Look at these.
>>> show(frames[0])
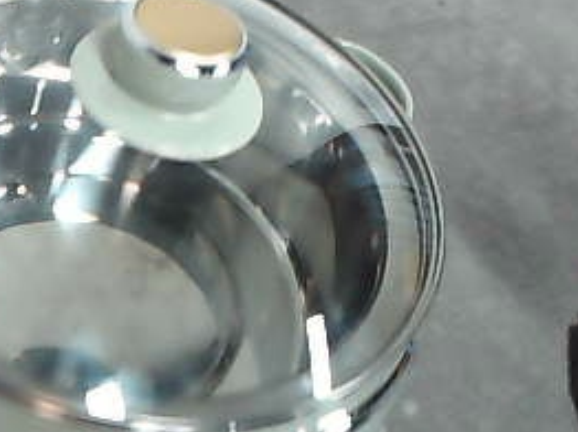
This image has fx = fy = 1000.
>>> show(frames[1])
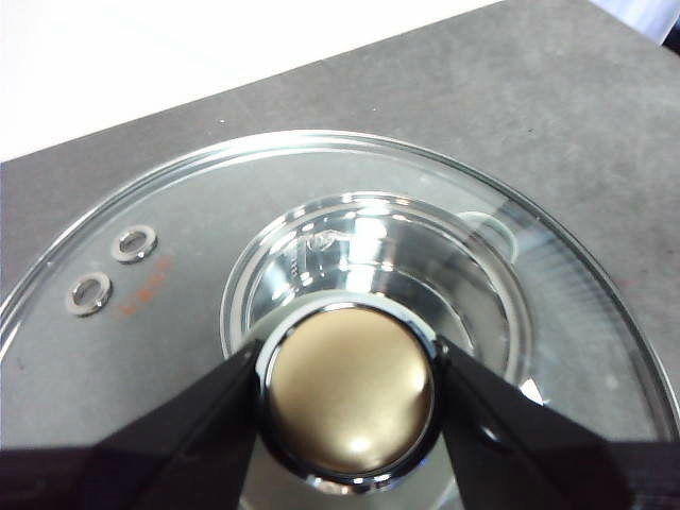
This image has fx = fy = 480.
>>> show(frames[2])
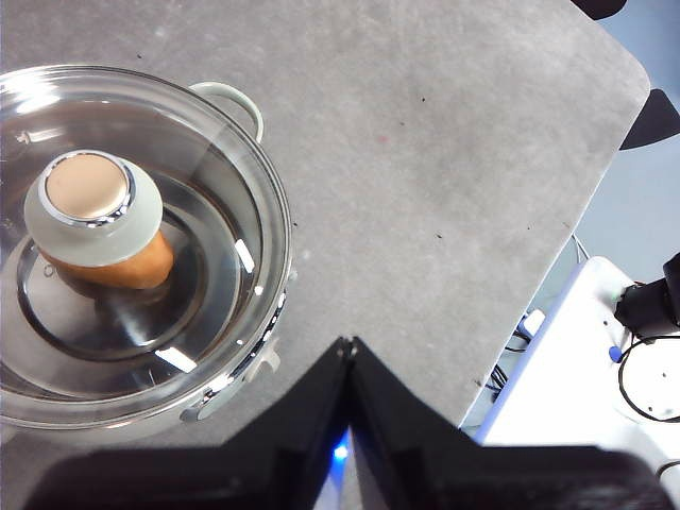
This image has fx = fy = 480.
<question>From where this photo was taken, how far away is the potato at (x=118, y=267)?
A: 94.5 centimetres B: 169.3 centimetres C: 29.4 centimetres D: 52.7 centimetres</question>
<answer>C</answer>
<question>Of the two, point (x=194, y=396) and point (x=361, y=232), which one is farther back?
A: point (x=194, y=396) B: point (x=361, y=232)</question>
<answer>B</answer>
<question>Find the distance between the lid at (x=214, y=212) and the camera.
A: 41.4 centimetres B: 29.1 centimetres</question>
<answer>A</answer>
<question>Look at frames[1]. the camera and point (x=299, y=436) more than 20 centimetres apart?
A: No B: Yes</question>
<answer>A</answer>
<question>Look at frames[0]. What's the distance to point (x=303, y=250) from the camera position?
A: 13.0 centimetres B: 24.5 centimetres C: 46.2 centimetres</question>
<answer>C</answer>
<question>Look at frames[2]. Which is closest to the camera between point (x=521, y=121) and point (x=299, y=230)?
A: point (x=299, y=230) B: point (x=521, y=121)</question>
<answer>A</answer>
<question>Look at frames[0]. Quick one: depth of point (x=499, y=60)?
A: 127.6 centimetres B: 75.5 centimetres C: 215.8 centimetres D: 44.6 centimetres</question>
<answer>B</answer>
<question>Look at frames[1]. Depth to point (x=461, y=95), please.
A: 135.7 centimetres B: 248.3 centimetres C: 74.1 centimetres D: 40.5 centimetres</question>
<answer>C</answer>
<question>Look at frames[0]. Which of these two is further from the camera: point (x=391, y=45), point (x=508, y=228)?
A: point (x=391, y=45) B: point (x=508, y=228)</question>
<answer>A</answer>
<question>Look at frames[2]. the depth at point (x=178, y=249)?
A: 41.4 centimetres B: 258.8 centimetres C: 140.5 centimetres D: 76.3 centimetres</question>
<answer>A</answer>
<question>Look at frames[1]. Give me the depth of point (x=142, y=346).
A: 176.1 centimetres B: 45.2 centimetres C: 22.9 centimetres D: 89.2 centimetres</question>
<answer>B</answer>
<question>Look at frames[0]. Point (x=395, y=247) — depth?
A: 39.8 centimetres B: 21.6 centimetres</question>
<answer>A</answer>
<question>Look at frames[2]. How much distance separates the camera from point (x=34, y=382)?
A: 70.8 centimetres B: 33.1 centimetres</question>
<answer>B</answer>
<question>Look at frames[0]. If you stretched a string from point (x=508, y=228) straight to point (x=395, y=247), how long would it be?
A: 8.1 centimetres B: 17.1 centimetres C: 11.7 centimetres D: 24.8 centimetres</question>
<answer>D</answer>
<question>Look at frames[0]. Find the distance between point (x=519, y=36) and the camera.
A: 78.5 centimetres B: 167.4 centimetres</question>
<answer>A</answer>
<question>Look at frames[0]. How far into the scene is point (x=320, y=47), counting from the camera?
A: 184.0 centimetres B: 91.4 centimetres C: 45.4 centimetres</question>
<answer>C</answer>
